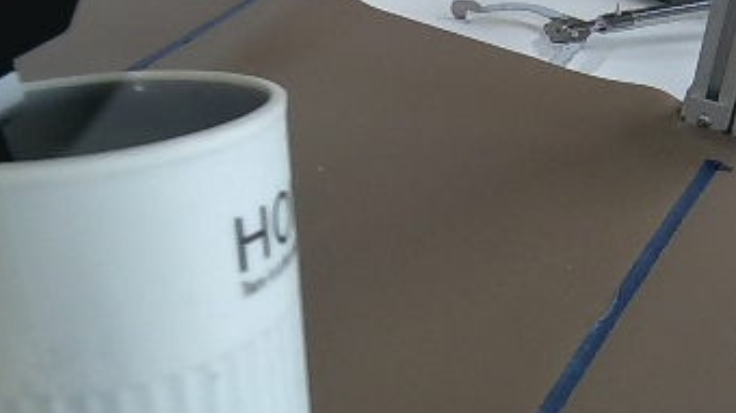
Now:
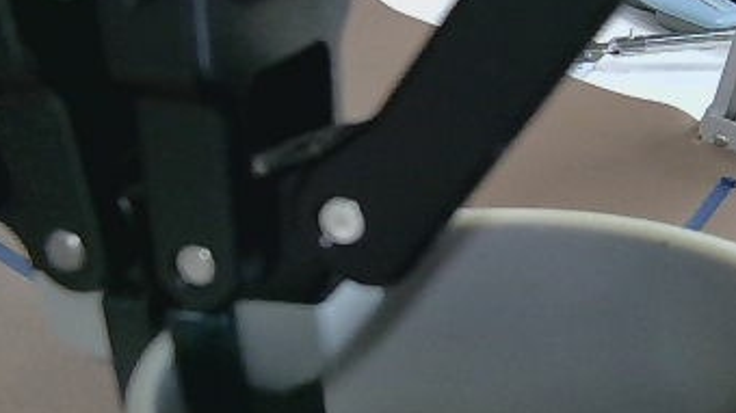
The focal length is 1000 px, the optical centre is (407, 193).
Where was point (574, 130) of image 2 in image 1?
[550, 122]
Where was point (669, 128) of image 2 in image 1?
[651, 112]
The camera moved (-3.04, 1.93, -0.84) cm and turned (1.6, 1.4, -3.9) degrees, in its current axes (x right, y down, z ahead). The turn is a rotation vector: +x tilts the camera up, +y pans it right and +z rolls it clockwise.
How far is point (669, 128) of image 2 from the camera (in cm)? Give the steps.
Same point in image 1: (651, 112)
Lens distortion: small
Without the rotation = (651, 112) rotated by (-1.6, -1.4, 3.9) degrees = (629, 156)
Shift in x = 629 - 669 = -40 px
Pixels from centre = 629 - 407 = 222 px
Depth = (focal length * move right - pixels from centre * move ahead) / shift = (1000 * (-3.04) - 222 * (-0.84)) / (-40) = (-3040 - (-186.48)) / (-40) = -2853.52 / (-40) = 71.3 cm
